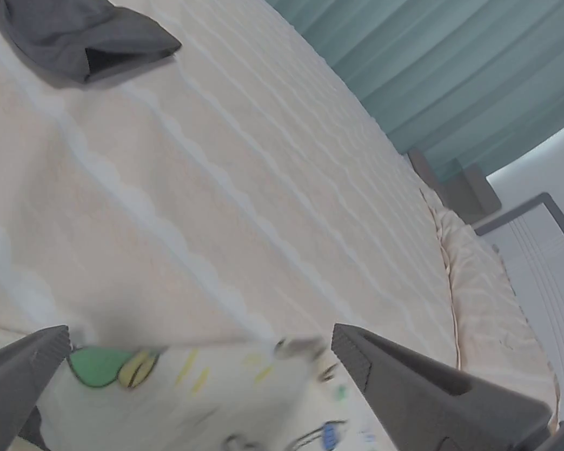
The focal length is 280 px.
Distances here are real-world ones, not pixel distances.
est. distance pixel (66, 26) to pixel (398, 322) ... 470 mm
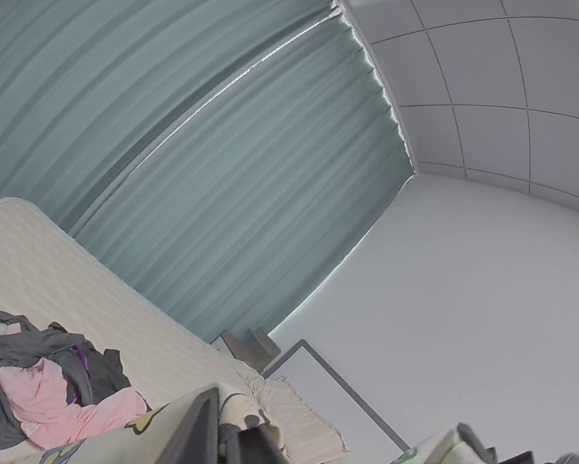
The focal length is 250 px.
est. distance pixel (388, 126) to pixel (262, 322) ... 2121 mm
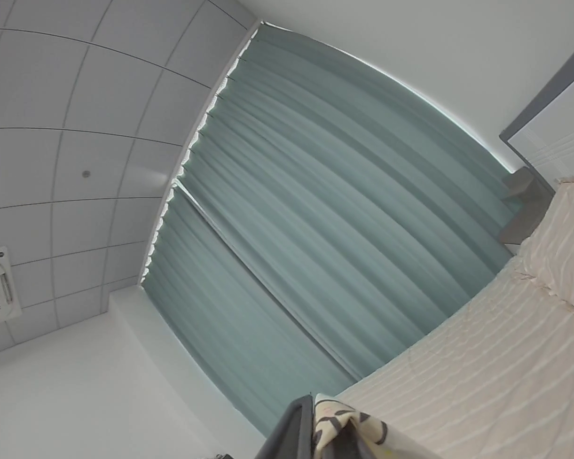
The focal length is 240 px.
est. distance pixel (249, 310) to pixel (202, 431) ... 1556 mm
